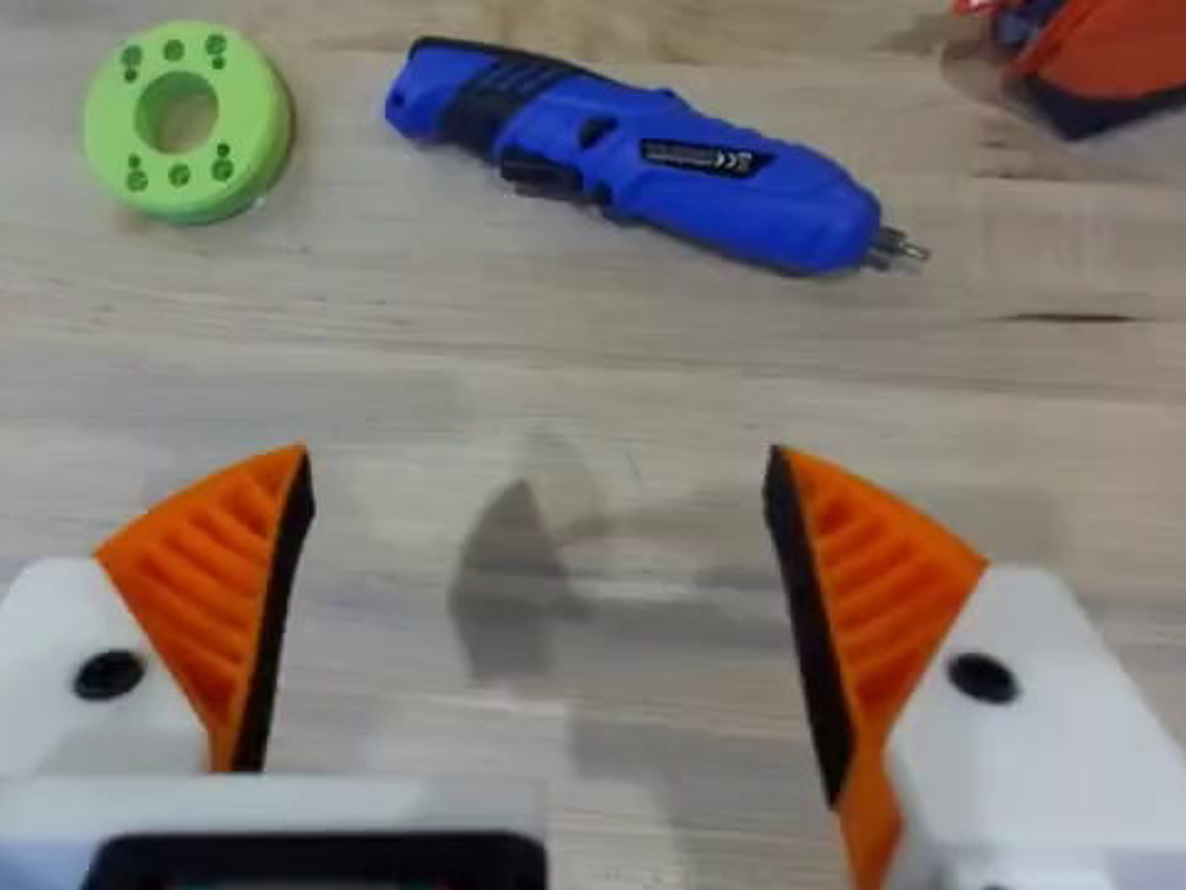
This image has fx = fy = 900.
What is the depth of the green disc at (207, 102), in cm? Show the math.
True size: about 8.7 cm
Edges: (116, 195), (259, 51)
Apparent size = sqrt((259 - 116)^2 + (195 - 51)^2) = 203 px
Depth = focal length * true size / apparent size = 900 * 8.7 / 203 = 38.6 cm
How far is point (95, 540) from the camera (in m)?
0.40
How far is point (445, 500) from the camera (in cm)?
38.6
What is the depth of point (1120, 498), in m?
0.36
